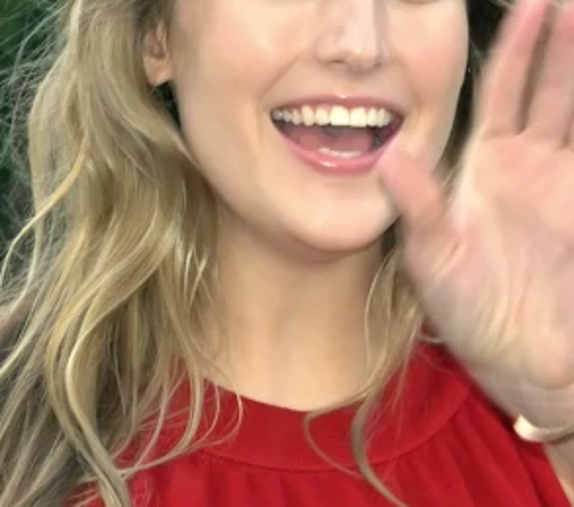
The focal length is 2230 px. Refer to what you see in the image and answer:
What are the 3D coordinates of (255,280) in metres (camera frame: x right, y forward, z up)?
(-0.03, 2.09, -0.03)

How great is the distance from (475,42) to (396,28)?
212 millimetres

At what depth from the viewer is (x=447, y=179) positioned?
2.12 m

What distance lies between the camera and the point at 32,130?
2.23 meters

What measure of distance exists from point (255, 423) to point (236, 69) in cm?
33

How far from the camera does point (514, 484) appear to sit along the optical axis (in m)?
2.01

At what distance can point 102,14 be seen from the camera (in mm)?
2082

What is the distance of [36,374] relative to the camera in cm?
203

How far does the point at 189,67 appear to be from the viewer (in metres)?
2.03

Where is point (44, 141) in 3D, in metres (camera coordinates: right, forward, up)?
(-0.24, 2.22, 0.11)

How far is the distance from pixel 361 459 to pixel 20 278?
43cm

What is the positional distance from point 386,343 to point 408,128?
0.81 ft

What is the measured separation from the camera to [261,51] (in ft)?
6.39

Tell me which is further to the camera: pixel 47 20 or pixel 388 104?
pixel 47 20

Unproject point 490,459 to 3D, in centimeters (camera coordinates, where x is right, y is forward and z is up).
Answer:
(19, 203, -19)

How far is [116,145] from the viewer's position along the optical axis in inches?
83.2

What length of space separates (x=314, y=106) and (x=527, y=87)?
348 millimetres

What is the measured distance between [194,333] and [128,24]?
293 millimetres

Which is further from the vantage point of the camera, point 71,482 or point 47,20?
point 47,20

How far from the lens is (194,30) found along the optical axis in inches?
79.3
